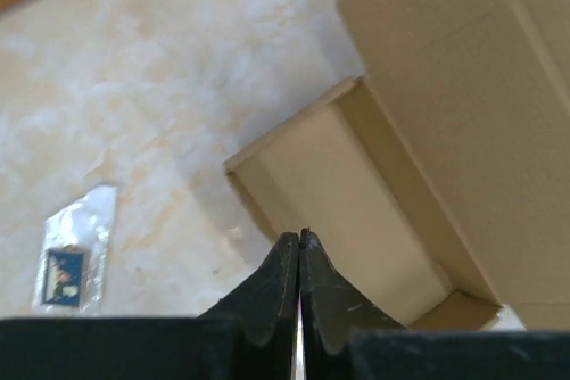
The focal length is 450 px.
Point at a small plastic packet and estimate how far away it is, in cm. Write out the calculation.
Position in the image: (68, 287)
Endpoints: (44, 243), (105, 253)
Apparent size = √((105 − 44)² + (253 − 243)²) = 62 px
Actual size ≈ 4.4 cm
Distance = focal length × actual size / apparent size = 450 × 4.4 / 62 = 31.9 cm
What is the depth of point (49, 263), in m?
0.312
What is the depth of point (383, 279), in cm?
33.0
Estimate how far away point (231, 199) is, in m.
0.326
